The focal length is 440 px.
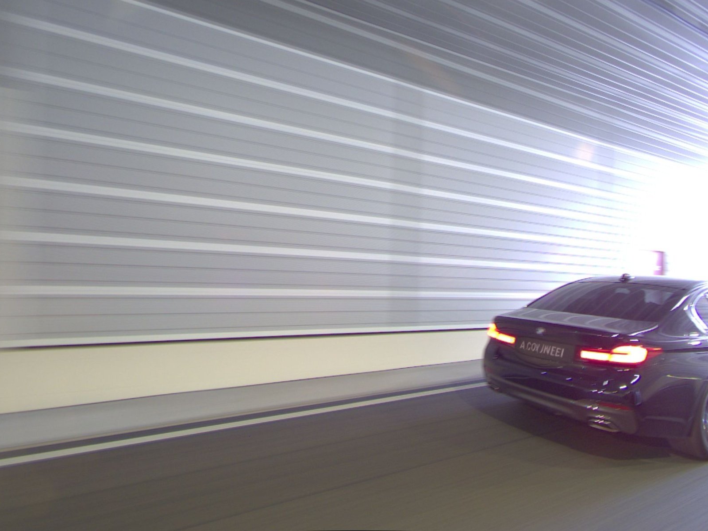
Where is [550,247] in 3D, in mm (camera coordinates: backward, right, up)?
(-8123, 3700, 331)

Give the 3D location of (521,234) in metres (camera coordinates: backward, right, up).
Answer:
(-7.76, 3.01, 0.53)

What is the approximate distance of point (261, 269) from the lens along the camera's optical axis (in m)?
5.44

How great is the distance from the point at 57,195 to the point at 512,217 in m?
6.60

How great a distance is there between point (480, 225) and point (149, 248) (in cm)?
503

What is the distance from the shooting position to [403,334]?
21.3ft

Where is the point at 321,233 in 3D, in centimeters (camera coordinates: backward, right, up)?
(-582, -44, 40)

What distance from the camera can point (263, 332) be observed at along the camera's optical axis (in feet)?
18.0

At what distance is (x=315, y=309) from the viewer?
5809 millimetres

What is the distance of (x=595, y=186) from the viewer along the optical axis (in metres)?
8.82

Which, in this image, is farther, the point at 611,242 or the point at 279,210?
the point at 611,242

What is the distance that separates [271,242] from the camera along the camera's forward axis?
552 centimetres

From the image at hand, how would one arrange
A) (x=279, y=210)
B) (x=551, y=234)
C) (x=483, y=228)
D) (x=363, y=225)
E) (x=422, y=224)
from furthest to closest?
(x=551, y=234), (x=483, y=228), (x=422, y=224), (x=363, y=225), (x=279, y=210)

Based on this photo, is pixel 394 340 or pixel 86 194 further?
pixel 394 340

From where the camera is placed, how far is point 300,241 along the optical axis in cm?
570

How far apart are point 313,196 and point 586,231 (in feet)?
19.6

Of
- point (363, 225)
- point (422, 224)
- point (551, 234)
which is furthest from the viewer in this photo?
point (551, 234)

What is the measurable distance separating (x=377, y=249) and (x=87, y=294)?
3.57 meters

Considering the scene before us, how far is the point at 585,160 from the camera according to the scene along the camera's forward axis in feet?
28.4

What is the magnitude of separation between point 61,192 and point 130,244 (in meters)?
0.79

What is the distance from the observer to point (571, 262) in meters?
8.45

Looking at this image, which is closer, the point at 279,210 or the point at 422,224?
the point at 279,210

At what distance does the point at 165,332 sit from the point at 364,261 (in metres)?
2.70
